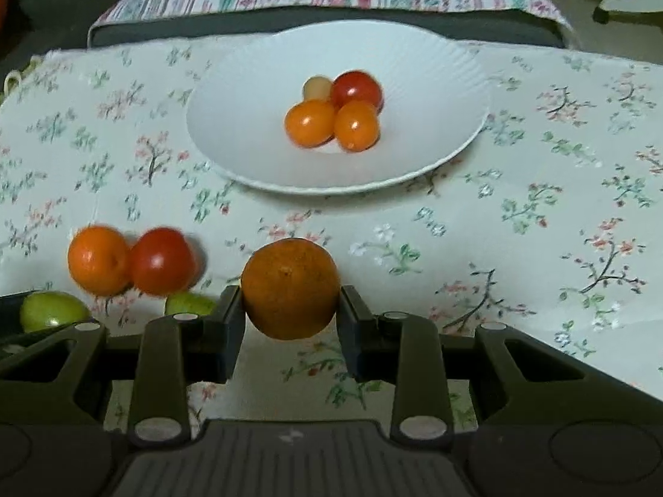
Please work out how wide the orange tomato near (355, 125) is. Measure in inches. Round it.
about 1 in
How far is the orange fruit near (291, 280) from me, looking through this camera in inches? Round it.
about 5 in
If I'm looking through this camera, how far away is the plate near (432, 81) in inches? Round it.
about 13 in
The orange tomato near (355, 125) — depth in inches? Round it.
about 11 in
